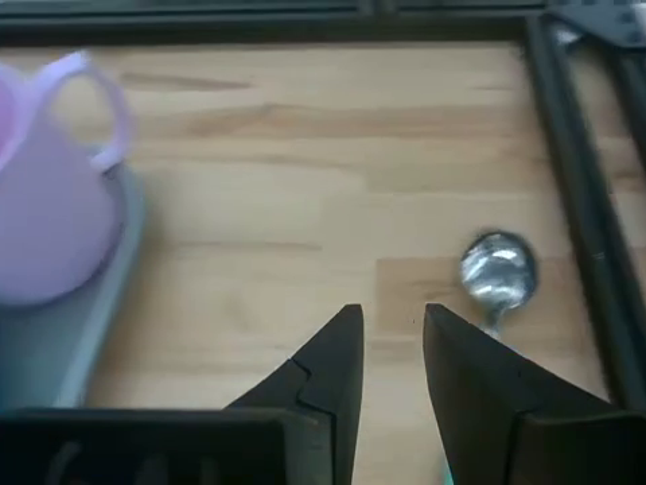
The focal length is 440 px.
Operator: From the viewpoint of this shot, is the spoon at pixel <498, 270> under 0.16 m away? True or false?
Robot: False.
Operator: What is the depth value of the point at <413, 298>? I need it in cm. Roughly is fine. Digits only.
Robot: 23
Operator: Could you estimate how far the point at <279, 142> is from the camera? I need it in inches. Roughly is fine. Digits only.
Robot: 11
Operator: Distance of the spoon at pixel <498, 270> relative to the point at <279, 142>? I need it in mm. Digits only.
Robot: 159
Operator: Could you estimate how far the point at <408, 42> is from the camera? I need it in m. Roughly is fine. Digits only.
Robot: 0.33
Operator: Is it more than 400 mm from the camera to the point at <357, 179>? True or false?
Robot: False.
